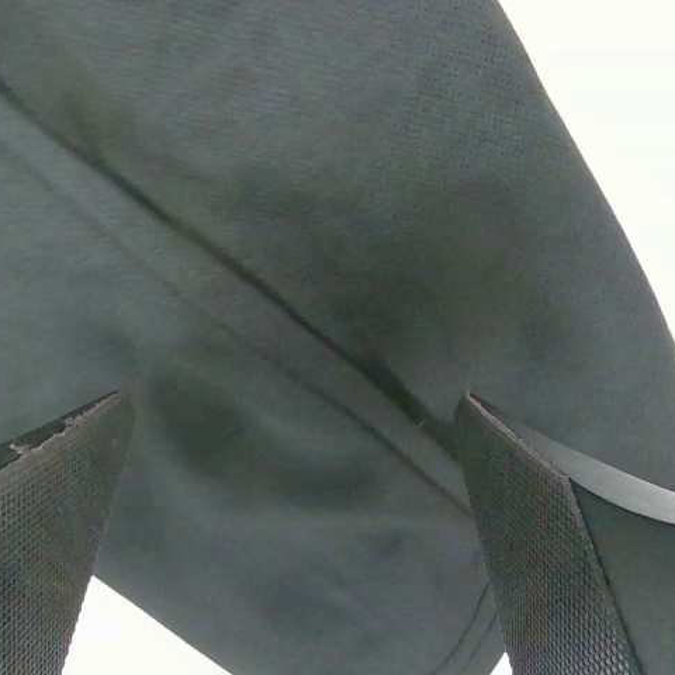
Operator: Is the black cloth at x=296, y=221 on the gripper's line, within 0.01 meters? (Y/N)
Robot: N
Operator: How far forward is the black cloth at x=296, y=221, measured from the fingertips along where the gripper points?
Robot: Around 4.0 centimeters forward.
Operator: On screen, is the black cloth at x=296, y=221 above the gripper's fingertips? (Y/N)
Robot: Y.
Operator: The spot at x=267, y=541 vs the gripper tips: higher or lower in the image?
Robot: In the image, the spot at x=267, y=541 appears lower than the gripper tips.
